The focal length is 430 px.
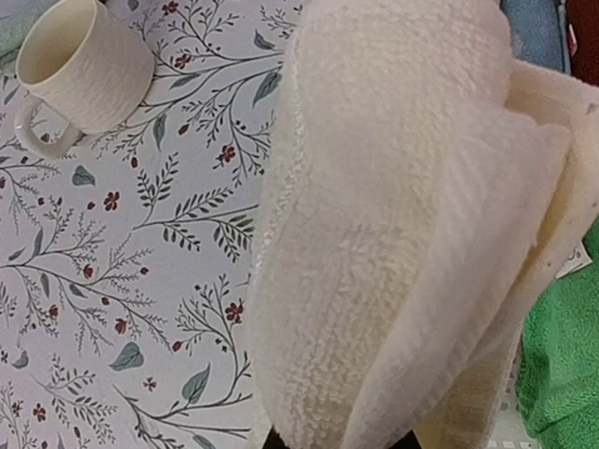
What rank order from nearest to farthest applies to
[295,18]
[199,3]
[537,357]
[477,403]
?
[477,403] < [537,357] < [295,18] < [199,3]

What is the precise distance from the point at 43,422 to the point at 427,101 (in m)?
0.394

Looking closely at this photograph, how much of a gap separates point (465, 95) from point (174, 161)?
0.940 feet

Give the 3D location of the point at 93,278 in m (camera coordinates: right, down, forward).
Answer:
(-0.166, 0.045, 0.316)

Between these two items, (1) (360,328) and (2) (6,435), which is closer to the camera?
(1) (360,328)

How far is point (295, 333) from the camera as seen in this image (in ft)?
0.230

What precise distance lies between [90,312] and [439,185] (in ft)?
1.052

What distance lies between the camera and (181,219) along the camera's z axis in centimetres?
30.5

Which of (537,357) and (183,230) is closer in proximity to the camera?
(537,357)

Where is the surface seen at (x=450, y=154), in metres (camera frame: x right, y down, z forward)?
(0.022, -0.010, 0.060)

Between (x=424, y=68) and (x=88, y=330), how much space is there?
12.91 inches

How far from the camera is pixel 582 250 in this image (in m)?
0.169

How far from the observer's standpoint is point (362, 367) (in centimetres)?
6.6

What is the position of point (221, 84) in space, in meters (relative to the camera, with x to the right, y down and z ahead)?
(-0.063, -0.110, 0.323)

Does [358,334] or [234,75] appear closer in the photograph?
[358,334]

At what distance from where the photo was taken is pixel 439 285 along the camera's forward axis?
0.060 meters

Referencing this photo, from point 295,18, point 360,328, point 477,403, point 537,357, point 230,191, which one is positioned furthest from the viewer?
point 295,18

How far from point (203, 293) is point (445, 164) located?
0.820ft

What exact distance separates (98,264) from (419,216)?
1.025 ft

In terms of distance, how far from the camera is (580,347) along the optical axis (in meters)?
0.159

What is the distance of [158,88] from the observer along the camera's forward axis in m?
0.340

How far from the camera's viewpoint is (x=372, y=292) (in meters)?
0.066

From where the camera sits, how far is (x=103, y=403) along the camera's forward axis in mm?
290
